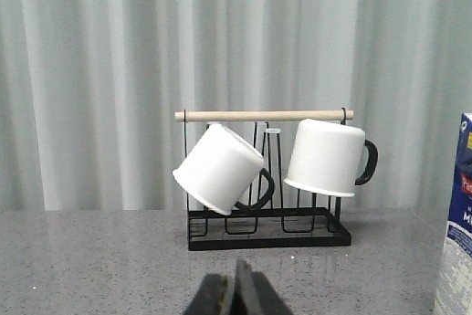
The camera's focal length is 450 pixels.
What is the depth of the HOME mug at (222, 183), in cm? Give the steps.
Actual size ≈ 9.2 cm
Edges: (205, 205), (252, 147)
Apparent size = sqrt((252 - 205)^2 + (205 - 147)^2) = 75 px
Distance from the camera = focal length * actual size / apparent size = 450 * 9.2 / 75 = 55.2 cm
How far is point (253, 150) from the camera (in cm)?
60.0
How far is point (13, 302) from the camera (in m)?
0.480
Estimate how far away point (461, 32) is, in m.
0.714
